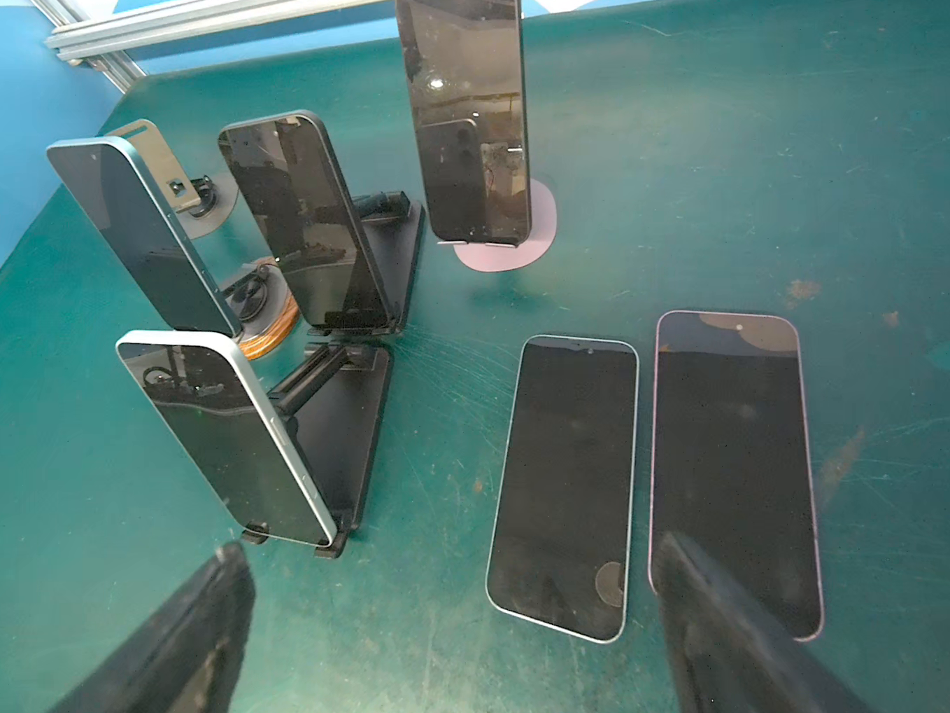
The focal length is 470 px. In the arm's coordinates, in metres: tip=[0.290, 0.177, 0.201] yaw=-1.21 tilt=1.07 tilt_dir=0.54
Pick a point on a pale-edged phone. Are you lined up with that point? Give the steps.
Pale-edged phone: at (234, 432)
Going straight down, the gripper lands at: (551, 599)
Offset right in the picture ~ -0.136 m
Offset up in the picture ~ 0.066 m
Picture right, in the arm's axes = (cos(yaw), sin(yaw)) = (cos(-1.21), sin(-1.21)) = (0.353, -0.936)
Picture up, in the arm's axes = (-sin(yaw), cos(yaw)) = (0.936, 0.353)
Move = offset right * picture right + offset up * picture up = -0.136 * (0.353, -0.936) + 0.066 * (0.936, 0.353) = (0.014, 0.151) m
Goal = tip + move = (0.290, 0.177) + (0.014, 0.151) = (0.304, 0.328) m
Distance to move = sqrt(0.014**2 + 0.151**2) = 0.152 m
Lined up (within 0.02 m)? 0.152 >= 0.02, so no
